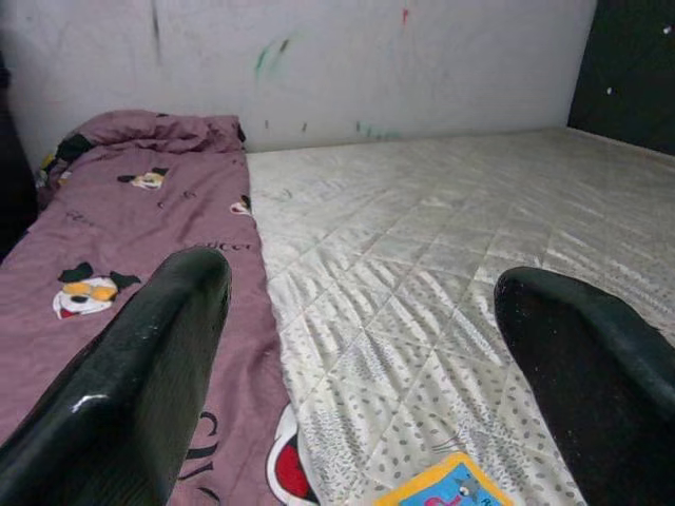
Q1. From the camera, how far is the spot at pixel <157, 175>? In cm, please.
A1. 100.0cm.

Q2. What depth does the camera see the spot at pixel <173, 180> at? In cm, please.
A2. 97.1cm.

Q3. Need depth of the spot at pixel <42, 250> from the camera. In cm, please.
A3. 70.9cm.

